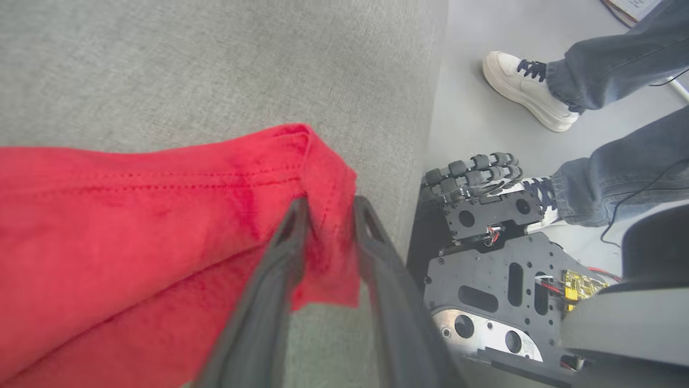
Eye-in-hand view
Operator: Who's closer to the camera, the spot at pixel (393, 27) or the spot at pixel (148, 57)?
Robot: the spot at pixel (148, 57)
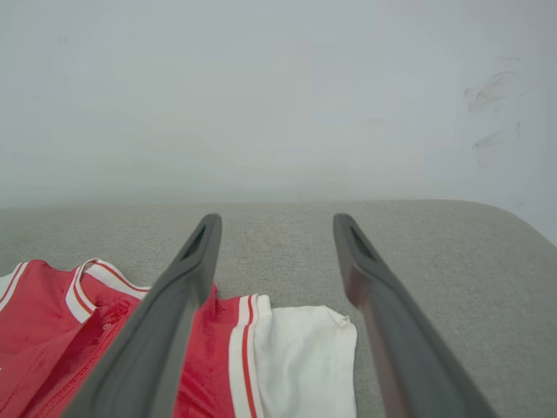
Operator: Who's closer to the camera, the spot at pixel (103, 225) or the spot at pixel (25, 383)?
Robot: the spot at pixel (25, 383)
